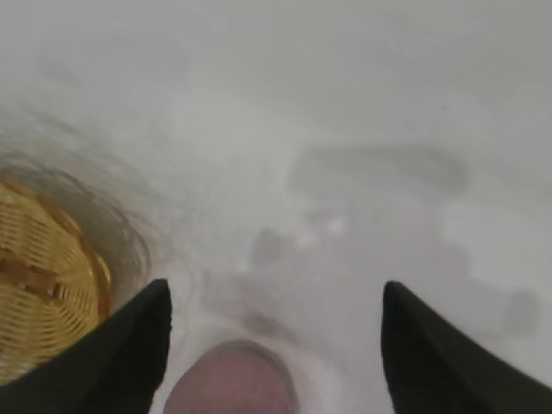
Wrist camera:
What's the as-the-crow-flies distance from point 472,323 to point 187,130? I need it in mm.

181 millimetres

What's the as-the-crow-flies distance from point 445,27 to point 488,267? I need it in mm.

123 millimetres

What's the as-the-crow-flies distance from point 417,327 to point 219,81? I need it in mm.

194 millimetres

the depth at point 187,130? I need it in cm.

26 centimetres

